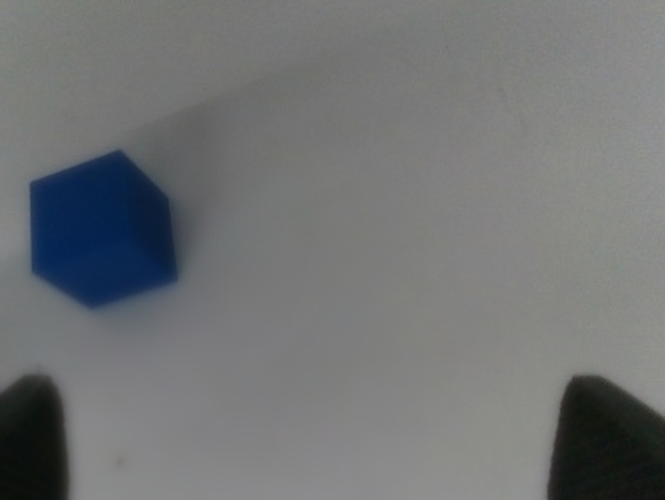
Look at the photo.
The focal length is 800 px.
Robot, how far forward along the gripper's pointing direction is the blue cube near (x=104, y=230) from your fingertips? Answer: 9.6 in.
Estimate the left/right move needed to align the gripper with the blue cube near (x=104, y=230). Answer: Left: 3.2 in.
